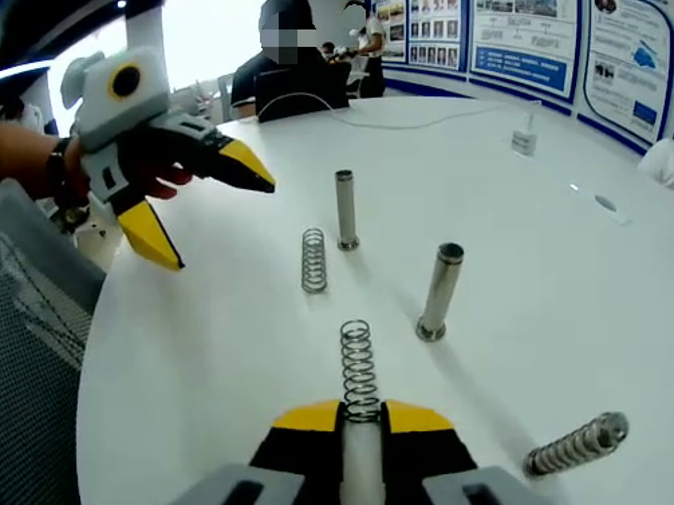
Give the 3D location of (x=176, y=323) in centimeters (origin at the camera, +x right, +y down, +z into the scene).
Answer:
(-10.9, 4.5, 16.3)

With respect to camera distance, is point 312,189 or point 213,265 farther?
point 312,189

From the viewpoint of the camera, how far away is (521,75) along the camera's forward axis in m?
1.657

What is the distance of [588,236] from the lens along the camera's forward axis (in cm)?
20.3

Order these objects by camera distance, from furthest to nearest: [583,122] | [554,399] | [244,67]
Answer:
1. [583,122]
2. [244,67]
3. [554,399]

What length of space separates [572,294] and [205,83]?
484.2 cm

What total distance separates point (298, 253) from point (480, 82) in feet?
9.639

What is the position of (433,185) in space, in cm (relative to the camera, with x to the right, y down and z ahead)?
(10.0, -7.2, 28.1)

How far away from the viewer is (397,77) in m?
3.478

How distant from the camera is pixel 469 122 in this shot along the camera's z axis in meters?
0.524

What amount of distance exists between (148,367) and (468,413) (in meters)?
0.183

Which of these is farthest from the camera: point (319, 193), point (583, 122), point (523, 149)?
point (583, 122)

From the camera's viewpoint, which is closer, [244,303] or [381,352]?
[381,352]

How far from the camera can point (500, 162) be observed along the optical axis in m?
0.338

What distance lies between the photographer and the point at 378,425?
0.109 m

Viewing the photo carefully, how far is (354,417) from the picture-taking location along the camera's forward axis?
0.113 m

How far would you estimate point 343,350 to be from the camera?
14.3 cm

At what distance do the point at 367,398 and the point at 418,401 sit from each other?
2.4 cm

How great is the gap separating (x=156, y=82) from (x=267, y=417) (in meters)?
0.234

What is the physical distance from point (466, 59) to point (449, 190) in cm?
294.6

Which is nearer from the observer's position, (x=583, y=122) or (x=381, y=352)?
(x=381, y=352)

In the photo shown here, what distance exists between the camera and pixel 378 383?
126 millimetres

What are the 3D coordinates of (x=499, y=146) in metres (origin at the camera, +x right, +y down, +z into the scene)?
(0.269, -0.185, 0.398)
